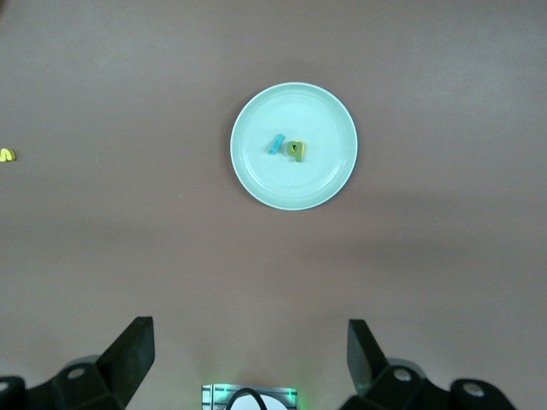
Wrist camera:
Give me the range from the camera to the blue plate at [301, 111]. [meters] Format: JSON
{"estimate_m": 0.518}
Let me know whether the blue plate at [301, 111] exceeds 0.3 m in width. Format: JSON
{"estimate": false}
